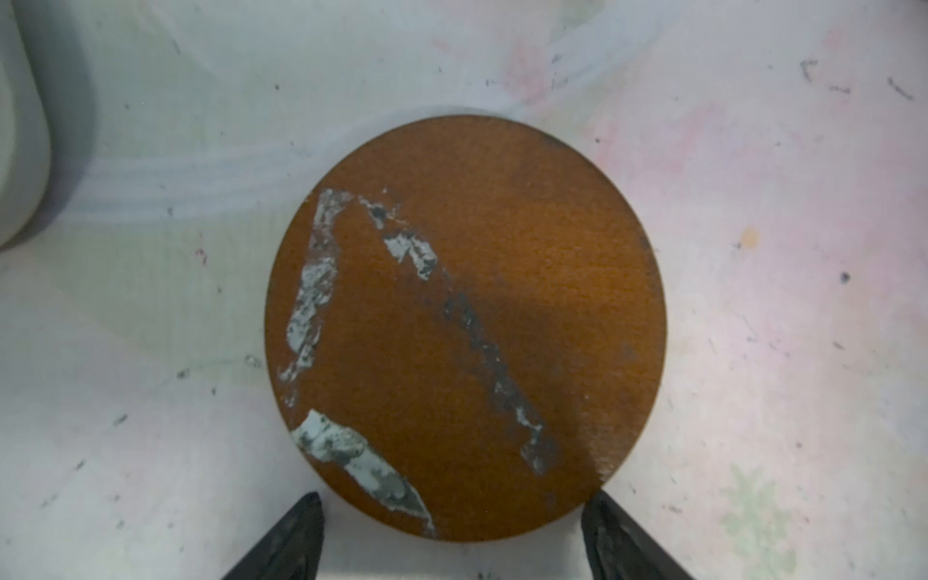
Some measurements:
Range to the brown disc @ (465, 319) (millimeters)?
Estimated at 94 mm.
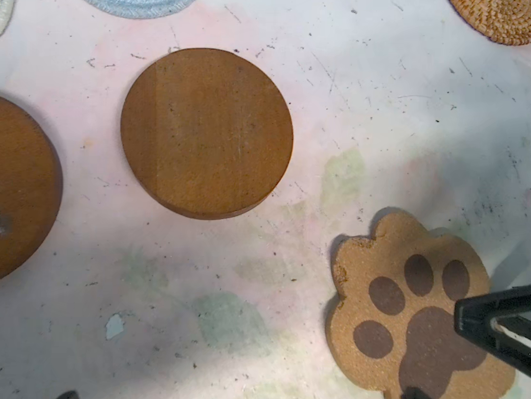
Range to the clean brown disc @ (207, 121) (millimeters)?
Estimated at 202 mm.
